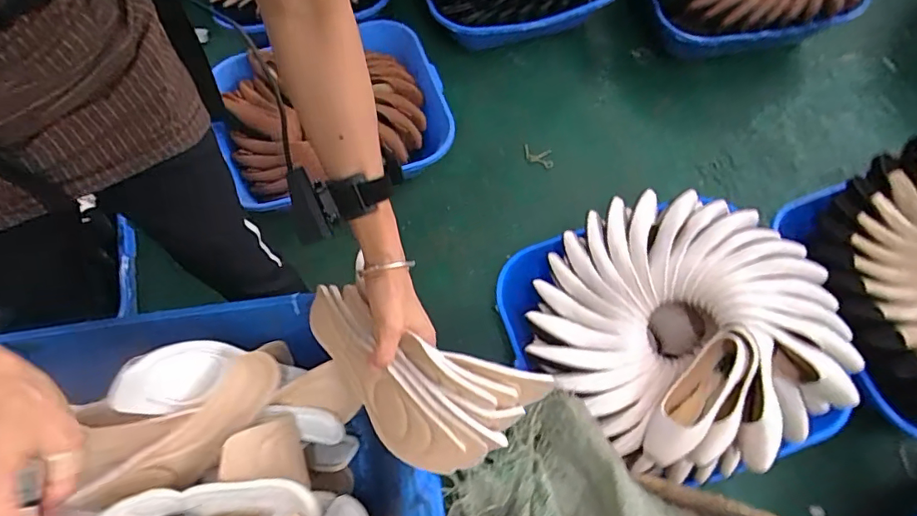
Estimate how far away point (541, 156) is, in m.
1.45
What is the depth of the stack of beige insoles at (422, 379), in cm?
47.4
